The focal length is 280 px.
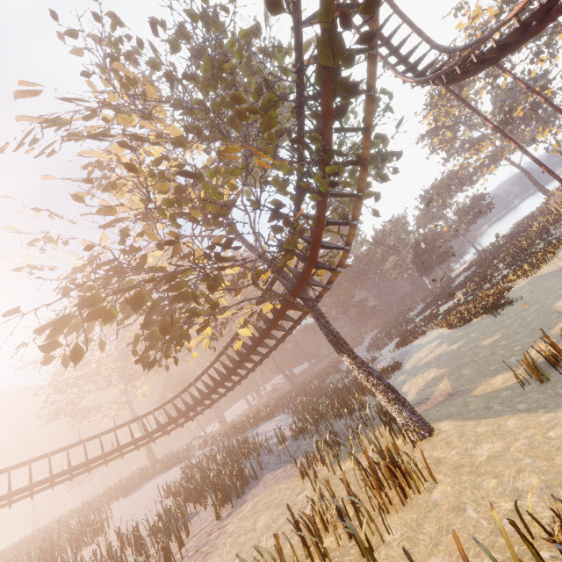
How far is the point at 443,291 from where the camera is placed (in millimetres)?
42281

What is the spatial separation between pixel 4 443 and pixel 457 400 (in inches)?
3548

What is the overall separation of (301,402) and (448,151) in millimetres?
66890

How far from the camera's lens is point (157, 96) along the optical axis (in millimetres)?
13633

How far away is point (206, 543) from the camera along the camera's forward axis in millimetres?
9758

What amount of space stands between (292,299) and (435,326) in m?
22.0

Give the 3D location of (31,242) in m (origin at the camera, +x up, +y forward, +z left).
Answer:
(1.44, 10.62, 9.44)

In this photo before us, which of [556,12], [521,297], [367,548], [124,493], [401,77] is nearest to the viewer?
[367,548]

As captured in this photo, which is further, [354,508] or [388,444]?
[388,444]

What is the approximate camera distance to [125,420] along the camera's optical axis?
58.8 m

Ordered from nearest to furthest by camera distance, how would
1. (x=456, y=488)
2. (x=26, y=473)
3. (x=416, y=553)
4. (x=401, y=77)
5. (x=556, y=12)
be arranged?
(x=416, y=553), (x=456, y=488), (x=556, y=12), (x=401, y=77), (x=26, y=473)

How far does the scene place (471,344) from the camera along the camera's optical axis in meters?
16.4

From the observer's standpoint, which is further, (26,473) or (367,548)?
(26,473)

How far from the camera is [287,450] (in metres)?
16.2

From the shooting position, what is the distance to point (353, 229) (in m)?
9.87

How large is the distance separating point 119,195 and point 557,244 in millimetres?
30364

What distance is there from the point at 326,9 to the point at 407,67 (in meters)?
13.6

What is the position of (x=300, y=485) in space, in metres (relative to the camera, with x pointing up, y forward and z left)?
(-7.92, 10.91, -0.77)

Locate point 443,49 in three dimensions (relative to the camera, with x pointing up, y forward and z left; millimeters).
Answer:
(12114, 14711, -8482)

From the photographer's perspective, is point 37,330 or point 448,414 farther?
point 448,414

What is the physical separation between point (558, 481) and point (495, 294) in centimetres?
1988

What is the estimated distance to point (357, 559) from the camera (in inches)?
239

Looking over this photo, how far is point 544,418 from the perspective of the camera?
770 centimetres
